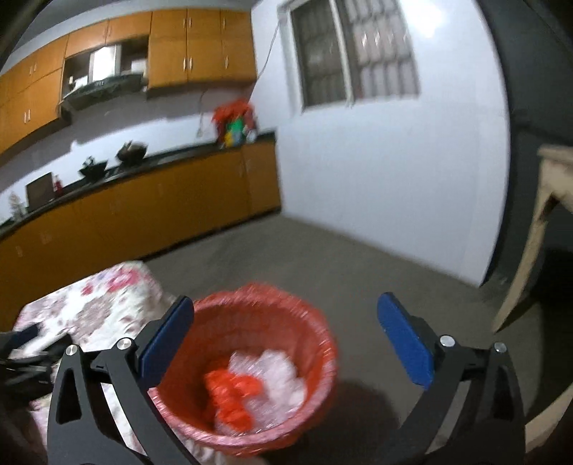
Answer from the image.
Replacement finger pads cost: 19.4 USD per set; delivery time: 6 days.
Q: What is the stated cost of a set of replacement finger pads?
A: 19.4 USD per set.
Q: Could you work out the distance between the spot at pixel (x=207, y=107) and the crumpled orange bag at (x=231, y=397)?
A: About 253 centimetres
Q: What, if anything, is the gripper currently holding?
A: Nothing; it is empty.
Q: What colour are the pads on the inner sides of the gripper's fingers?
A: The pads are blue.
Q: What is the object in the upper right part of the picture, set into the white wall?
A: A window with bars.
Q: For this image, is the camera closer to the crumpled orange bag at (x=231, y=397) or not, when compared with the red bin at (x=251, y=372)?
A: Yes
